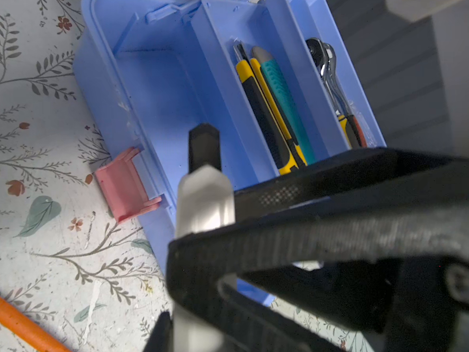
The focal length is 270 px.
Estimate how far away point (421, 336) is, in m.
0.061
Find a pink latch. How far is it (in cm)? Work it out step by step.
Position in the image: (122, 188)
Opposite edges: (115, 159), (140, 214)
Size in the image = sqrt((140 - 115)^2 + (214 - 159)^2) = 60 px
True size ≈ 4.7 cm
Distance from the camera = focal length * true size / size in the image = 270 * 4.7 / 60 = 21.1 cm
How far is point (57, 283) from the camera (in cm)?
19.9
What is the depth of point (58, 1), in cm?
25.4
